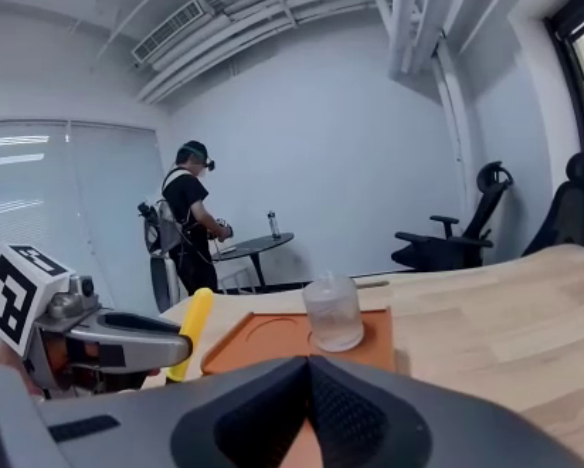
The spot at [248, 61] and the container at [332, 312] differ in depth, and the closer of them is the container at [332, 312].
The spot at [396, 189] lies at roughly 1.79 m from the camera.
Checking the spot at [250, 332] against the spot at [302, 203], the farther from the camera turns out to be the spot at [302, 203].
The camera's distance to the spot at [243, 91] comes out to 2.07 m.
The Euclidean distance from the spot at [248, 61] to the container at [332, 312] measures 2.69 m.
